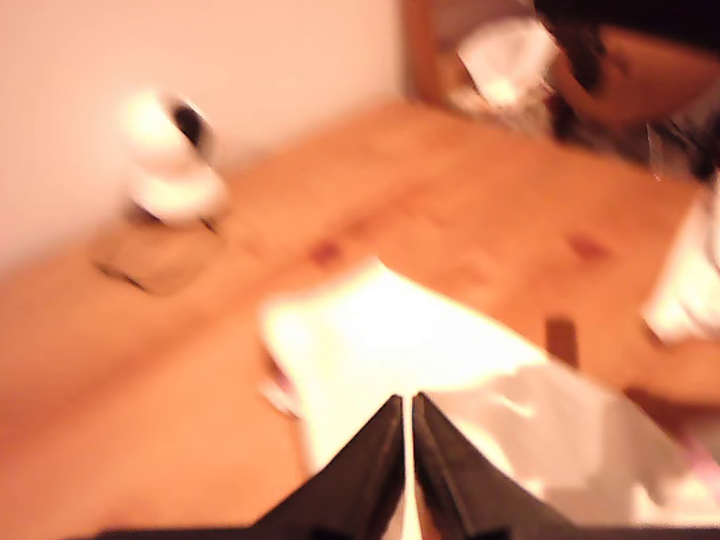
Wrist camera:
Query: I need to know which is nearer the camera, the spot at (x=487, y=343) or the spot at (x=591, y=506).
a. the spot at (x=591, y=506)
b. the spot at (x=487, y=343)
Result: a
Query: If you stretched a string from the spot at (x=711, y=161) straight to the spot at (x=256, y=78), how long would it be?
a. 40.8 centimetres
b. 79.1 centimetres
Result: b
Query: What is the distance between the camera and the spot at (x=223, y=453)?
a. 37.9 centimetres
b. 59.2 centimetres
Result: a
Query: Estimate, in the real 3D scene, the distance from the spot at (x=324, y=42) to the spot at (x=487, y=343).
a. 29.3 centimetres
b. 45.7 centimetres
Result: b
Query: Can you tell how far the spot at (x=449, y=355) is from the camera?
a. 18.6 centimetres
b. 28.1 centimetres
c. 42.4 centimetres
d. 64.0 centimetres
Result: c
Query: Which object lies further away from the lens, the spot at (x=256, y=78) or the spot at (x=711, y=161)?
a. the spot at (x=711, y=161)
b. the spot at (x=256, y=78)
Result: a
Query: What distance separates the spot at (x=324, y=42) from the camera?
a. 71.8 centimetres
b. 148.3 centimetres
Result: a
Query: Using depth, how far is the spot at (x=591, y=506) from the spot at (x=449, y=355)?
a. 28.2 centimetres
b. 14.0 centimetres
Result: b
